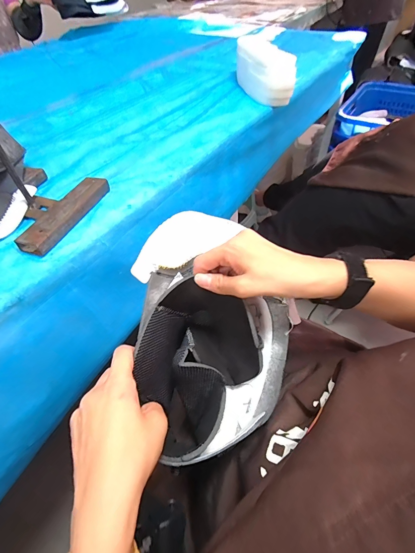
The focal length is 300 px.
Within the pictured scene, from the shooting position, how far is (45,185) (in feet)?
1.664

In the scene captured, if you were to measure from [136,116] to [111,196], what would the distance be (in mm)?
337

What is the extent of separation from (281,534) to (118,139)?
25.56 inches

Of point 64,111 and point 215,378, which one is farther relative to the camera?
point 64,111

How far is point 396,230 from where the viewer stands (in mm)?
758

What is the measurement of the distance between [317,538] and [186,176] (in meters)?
0.489

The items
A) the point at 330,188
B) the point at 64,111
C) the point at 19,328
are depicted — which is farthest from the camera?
the point at 330,188

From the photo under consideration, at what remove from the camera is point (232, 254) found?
0.304 meters

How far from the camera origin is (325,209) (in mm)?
836

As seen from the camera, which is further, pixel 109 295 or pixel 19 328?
pixel 109 295

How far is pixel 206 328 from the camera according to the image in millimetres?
399

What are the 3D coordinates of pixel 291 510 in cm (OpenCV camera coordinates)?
(5.0, 14.0, 17.8)

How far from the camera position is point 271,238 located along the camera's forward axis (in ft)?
3.680

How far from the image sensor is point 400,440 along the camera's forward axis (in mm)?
175

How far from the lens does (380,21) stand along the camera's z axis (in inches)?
67.56

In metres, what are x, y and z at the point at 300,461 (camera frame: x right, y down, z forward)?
(0.061, 0.120, 0.194)

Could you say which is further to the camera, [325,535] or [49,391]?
[49,391]

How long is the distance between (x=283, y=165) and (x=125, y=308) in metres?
1.509

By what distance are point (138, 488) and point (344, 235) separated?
83.4 centimetres

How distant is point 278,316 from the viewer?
1.165 feet

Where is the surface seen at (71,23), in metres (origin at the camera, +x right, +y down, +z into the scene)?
(-0.624, -1.165, 1.368)

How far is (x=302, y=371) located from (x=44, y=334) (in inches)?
12.57

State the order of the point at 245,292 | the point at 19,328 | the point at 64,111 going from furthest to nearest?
the point at 64,111, the point at 19,328, the point at 245,292
